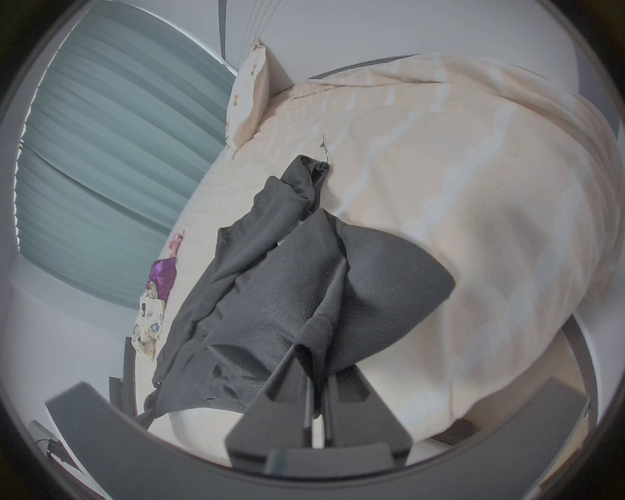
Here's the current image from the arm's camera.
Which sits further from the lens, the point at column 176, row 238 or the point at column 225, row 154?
The point at column 225, row 154
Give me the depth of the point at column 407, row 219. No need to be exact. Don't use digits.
Ten centimetres
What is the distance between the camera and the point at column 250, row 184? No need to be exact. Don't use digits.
Thirty-one centimetres
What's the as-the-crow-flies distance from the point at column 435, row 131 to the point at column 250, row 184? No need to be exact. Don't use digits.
Thirty centimetres
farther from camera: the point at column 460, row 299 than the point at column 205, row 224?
No
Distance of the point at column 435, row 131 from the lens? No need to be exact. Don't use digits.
Ten centimetres
